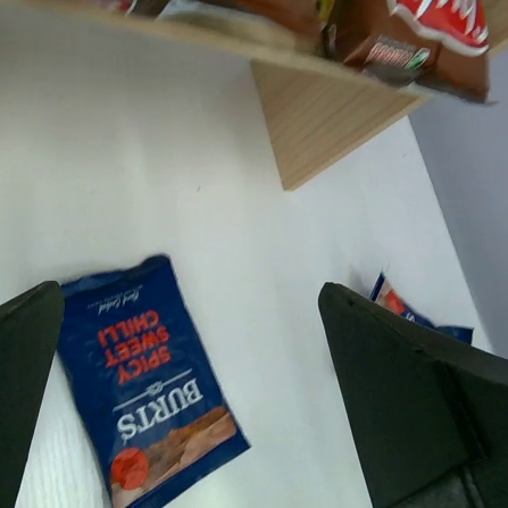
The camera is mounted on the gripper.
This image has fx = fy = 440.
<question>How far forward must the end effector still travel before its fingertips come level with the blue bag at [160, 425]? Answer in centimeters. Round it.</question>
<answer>4</answer>
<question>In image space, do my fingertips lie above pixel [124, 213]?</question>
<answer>no</answer>
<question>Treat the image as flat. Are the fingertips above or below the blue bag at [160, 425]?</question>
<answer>above</answer>
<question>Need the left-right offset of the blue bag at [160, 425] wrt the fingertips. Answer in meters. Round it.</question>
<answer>left by 0.03</answer>
